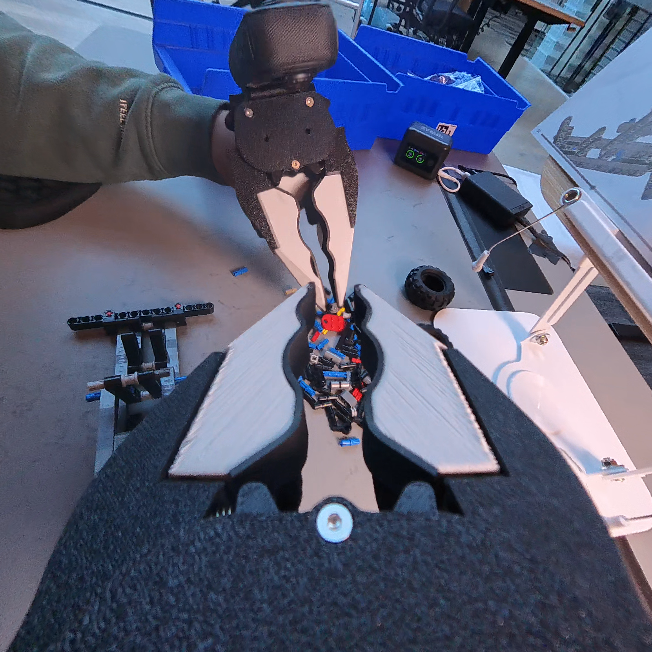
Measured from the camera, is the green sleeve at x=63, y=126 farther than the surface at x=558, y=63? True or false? false
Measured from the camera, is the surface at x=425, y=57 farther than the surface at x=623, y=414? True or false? true
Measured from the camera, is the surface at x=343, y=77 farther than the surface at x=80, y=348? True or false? true
